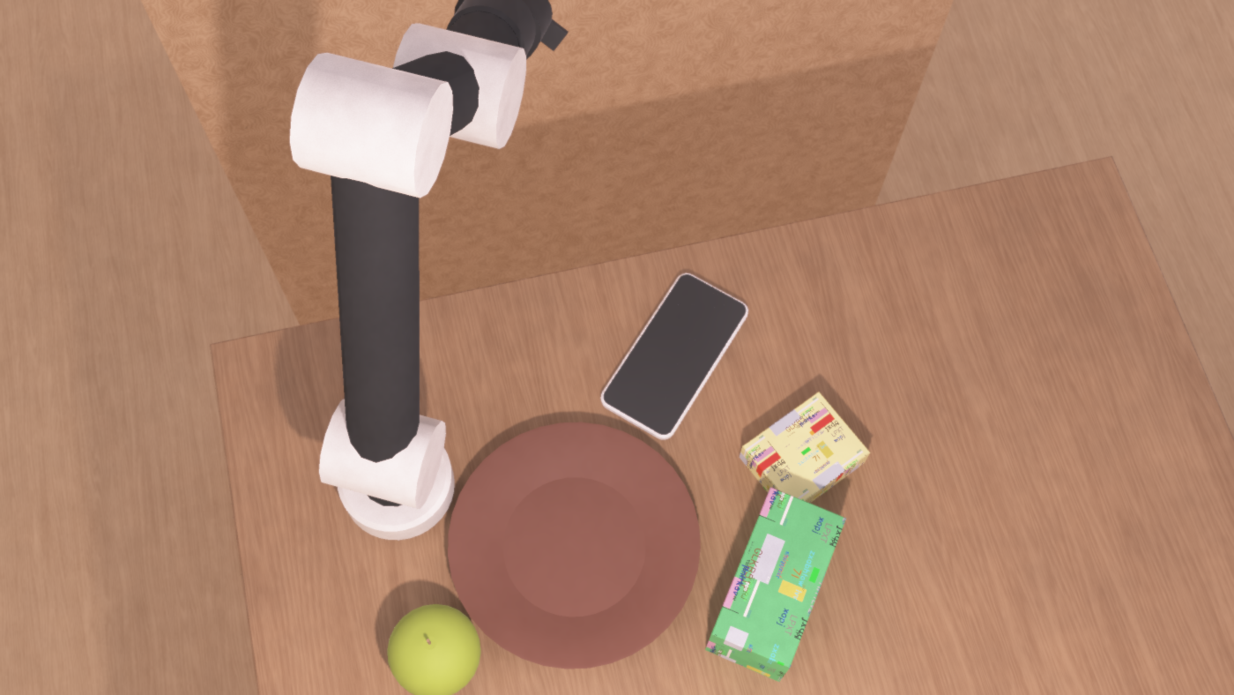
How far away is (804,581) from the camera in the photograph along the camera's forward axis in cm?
109.8

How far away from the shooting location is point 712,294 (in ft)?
4.131

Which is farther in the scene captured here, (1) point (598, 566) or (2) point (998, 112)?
(2) point (998, 112)

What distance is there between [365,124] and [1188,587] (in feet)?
2.589

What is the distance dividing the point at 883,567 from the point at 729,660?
0.504 feet

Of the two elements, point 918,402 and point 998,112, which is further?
point 998,112

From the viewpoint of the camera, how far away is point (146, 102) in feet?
7.478

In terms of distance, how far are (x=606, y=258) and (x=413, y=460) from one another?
104.0cm

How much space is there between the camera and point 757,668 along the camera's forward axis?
112.4 cm

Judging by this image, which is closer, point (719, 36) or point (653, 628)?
point (653, 628)

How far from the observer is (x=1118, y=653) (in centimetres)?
114.7

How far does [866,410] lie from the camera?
122.7 cm

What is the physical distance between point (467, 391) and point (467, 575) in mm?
169

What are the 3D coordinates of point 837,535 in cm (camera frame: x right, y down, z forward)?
(17.6, 15.0, 111.2)

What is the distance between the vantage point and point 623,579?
1.161 metres

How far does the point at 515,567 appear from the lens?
1.164 meters

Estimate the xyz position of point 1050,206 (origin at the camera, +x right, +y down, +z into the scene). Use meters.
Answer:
(0.406, -0.132, 1.308)

